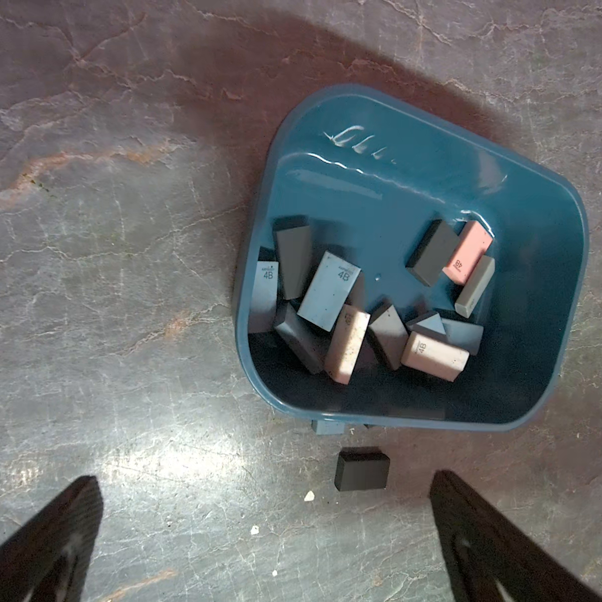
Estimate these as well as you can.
Prompt: After turning this image a quarter turn clockwise, is the salmon-pink eraser @ (474, 237) below or above the black eraser @ (360, 469)?
Response: below

Prompt: Swiping on a touchscreen showing this image from the black eraser @ (360, 469) straight over to the salmon-pink eraser @ (474, 237), would the swipe go right or left?
Response: right

Prompt: If the pale grey rectangular rubber eraser @ (471, 293) were slid sideways to the nearer side edge of the photo, which edge would it reach, left or right?
Response: right

Prompt: When laying out callouts, which side of the pale grey rectangular rubber eraser @ (471, 293), left or right, is farther from the gripper?
Response: right

